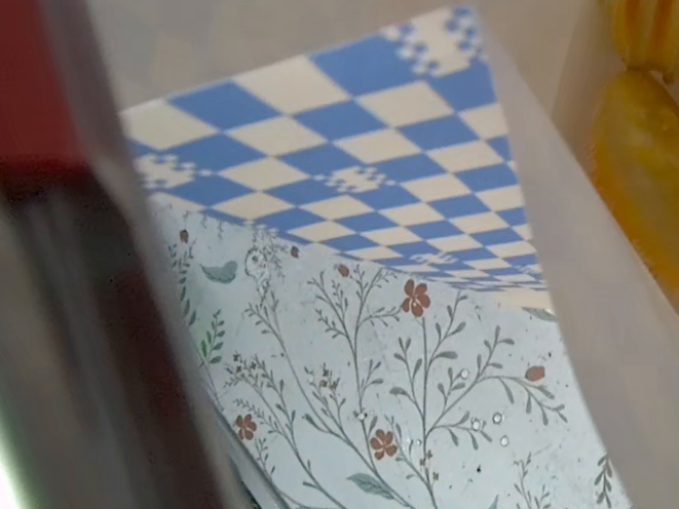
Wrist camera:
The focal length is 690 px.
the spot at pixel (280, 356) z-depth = 17.7 in
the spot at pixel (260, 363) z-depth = 18.0 in
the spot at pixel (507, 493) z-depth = 14.0 in
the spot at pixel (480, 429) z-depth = 14.5 in
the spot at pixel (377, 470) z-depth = 15.8 in
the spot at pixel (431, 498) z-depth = 15.0 in
